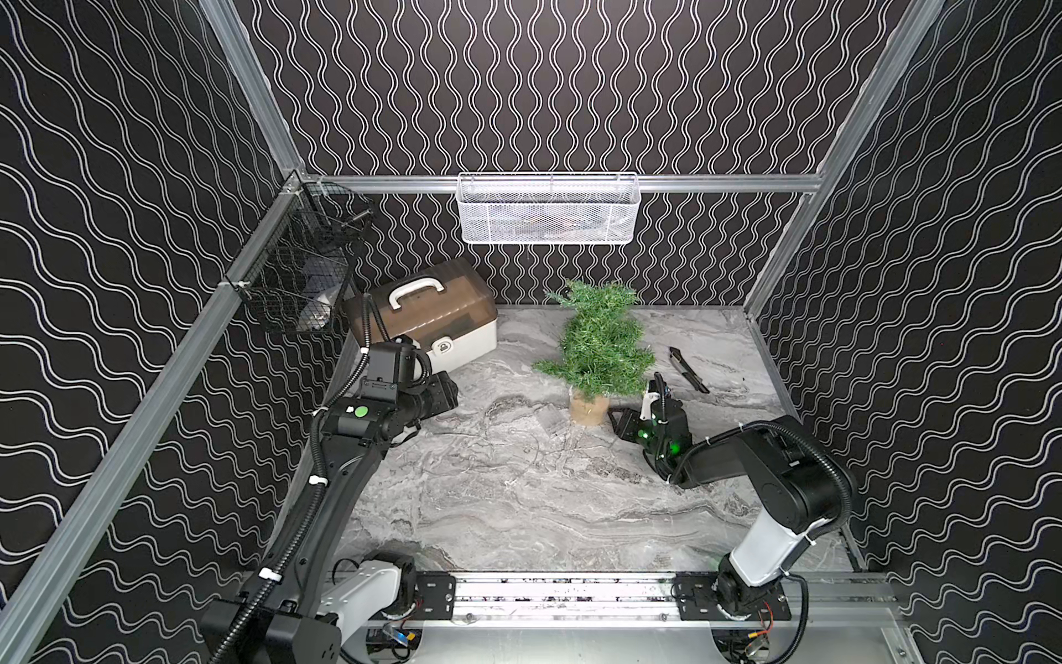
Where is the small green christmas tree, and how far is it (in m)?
(603, 354), 0.761 m
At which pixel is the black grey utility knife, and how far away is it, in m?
(678, 362), 1.087 m
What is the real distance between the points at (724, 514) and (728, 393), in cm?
31.3
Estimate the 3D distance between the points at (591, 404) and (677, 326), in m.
0.41
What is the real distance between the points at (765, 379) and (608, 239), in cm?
55.9
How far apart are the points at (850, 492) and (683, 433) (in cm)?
29.4
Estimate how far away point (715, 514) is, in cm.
85.7
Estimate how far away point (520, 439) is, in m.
0.97
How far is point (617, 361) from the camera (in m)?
0.80
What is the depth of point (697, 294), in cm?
123.7
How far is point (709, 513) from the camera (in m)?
0.86
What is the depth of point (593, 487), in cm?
89.4
